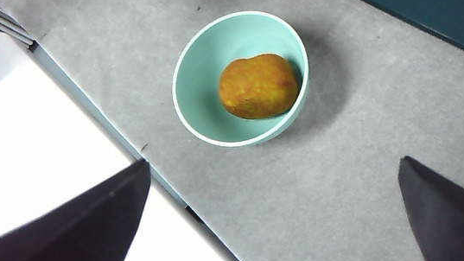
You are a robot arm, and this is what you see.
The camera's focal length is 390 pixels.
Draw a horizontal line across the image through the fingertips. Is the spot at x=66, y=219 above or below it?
Below
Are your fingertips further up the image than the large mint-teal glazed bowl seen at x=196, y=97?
No
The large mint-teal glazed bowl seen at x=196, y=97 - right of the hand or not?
No
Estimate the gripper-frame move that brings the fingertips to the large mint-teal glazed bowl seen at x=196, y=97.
Left 7.1 cm, down 7.3 cm and forward 21.8 cm
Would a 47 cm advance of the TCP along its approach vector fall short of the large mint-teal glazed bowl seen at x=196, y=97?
No
